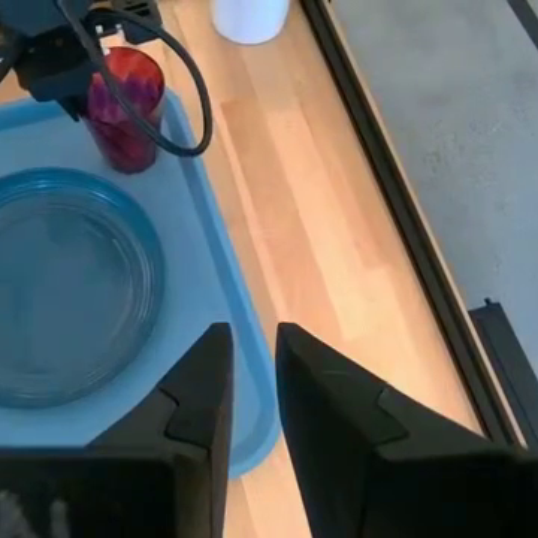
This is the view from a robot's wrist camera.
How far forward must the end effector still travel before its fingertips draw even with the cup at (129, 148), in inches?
Approximately 17.2 inches.
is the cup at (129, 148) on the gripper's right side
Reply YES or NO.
NO.
